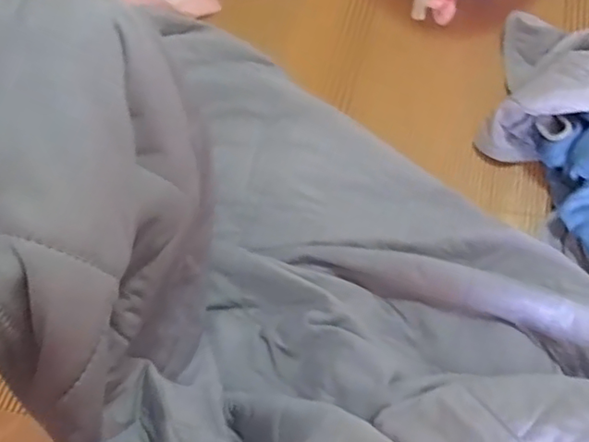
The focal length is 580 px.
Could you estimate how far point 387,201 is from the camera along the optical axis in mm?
734

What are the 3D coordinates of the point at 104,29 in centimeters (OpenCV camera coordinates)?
(-9.6, -9.9, 30.2)

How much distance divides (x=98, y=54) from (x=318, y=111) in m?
0.491

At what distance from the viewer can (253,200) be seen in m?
0.726

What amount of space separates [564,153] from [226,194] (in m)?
0.422

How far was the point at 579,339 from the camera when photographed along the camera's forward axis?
575 mm

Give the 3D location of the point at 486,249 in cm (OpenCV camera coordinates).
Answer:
(23.3, 3.3, 67.5)

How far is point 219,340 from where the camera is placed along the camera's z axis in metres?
0.625

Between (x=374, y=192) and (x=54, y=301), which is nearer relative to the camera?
(x=54, y=301)

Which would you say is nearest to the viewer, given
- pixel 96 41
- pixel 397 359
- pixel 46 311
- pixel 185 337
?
pixel 46 311

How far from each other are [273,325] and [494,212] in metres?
0.314

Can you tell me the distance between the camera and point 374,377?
583 millimetres

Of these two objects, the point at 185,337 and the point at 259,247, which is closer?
the point at 185,337

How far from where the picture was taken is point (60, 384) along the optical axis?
0.283m

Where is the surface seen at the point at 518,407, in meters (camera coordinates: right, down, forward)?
(0.219, 0.180, 0.549)

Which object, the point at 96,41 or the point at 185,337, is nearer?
the point at 96,41

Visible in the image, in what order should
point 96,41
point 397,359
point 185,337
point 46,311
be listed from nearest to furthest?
point 46,311
point 96,41
point 185,337
point 397,359

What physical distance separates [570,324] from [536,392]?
8.2cm

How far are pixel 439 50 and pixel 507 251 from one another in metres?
0.329

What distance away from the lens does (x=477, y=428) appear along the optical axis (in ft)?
1.786

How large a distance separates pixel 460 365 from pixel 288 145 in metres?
0.343

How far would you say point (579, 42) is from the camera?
0.763 meters

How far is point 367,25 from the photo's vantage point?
2.785 feet
